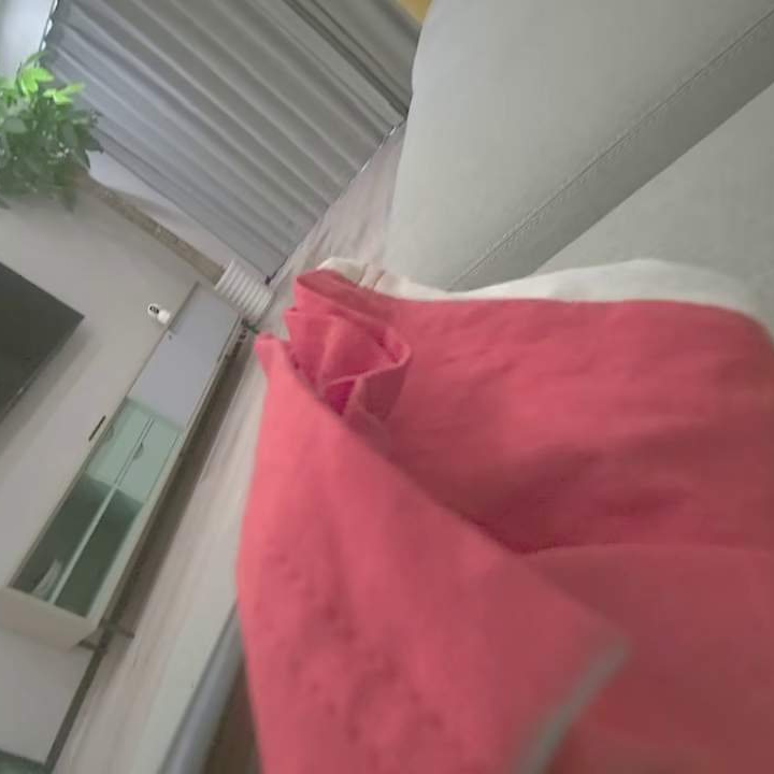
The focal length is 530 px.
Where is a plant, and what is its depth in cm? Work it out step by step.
Location: (32, 130)
Endpoints: (31, 194), (33, 55)
Span in the image = sqrt((33 - 31)^2 + (194 - 55)^2) = 139 px
True span: about 76.7 cm
Distance = focal length * true span / span in the image = 530 * 76.7 / 139 = 292.5 cm
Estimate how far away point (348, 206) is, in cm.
319.2
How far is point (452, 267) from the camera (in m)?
0.52
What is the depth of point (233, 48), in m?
3.19
